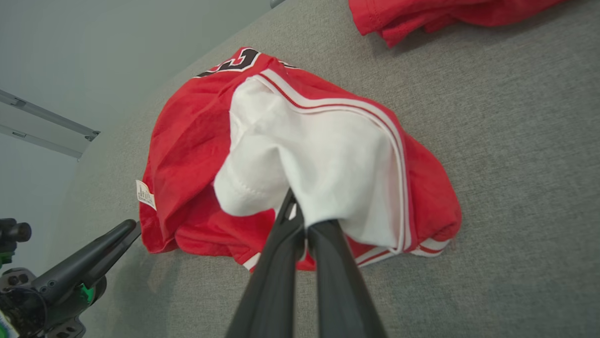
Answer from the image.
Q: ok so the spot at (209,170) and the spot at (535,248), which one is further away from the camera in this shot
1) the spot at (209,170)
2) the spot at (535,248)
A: 1)
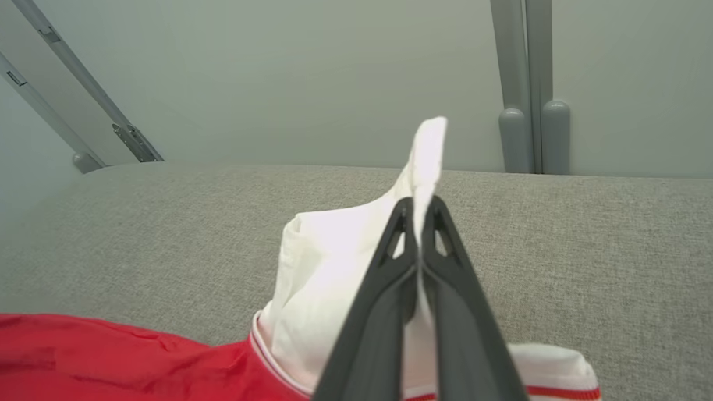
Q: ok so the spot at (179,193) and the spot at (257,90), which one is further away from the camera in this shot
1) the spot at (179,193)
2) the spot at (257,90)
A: 2)
